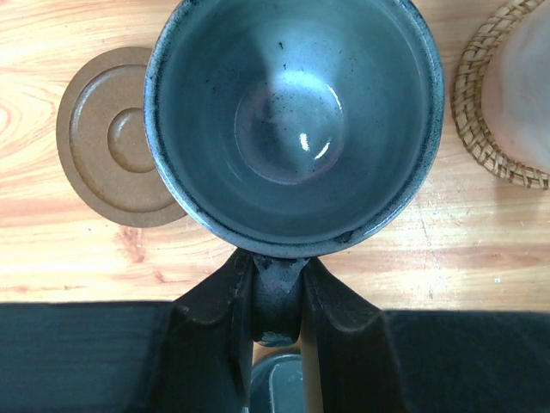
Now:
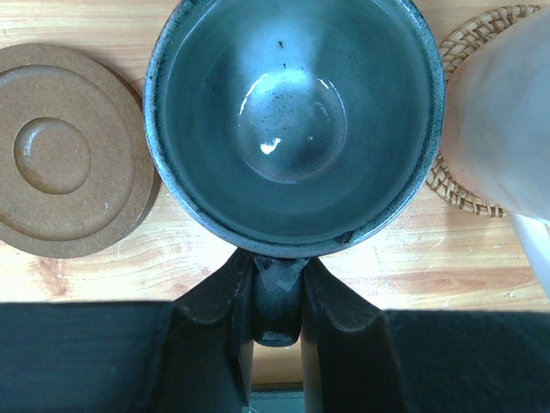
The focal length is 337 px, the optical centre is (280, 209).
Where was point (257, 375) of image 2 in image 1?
hidden
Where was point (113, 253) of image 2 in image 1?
[183, 225]
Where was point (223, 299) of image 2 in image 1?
on the gripper
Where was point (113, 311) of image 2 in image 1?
on the gripper
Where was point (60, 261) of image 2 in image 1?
[139, 233]
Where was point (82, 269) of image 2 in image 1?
[156, 240]
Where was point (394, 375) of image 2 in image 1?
on the gripper
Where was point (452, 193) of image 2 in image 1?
[500, 166]
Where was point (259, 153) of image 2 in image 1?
moved
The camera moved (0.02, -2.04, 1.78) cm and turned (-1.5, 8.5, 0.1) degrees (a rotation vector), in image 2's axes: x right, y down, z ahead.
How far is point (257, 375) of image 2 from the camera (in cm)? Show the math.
In image 1: hidden, so can't triangulate
Estimated depth: about 21.1 cm
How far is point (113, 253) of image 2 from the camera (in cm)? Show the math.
In image 1: (183, 225)
Lens distortion: small
Without the rotation = (183, 225) rotated by (1.5, -8.5, -0.1) degrees = (126, 217)
Parallax in y = 217 - 253 = -36 px
Pixels from centre = 217 - 209 = 8 px
Depth = (focal length * move down - pixels from centre * move ahead) / parallax = (337 * (-2.04) - 8 * 1.78) / (-36) = (-687.48 - 14.24) / (-36) = -701.72 / (-36) = 19.5 cm
